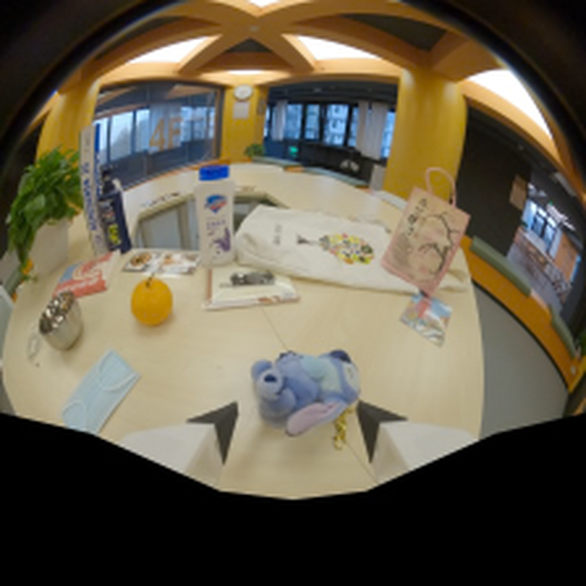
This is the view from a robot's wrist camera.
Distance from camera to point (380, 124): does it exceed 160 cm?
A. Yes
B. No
A.
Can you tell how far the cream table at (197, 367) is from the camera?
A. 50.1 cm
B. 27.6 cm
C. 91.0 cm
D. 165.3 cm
B.
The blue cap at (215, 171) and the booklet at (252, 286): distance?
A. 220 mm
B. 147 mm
A.
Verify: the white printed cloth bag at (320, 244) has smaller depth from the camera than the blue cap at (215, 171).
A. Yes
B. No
B.
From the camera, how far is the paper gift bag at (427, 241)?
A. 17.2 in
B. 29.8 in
A.
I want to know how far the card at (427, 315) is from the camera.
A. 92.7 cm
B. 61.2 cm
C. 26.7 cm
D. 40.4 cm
D.
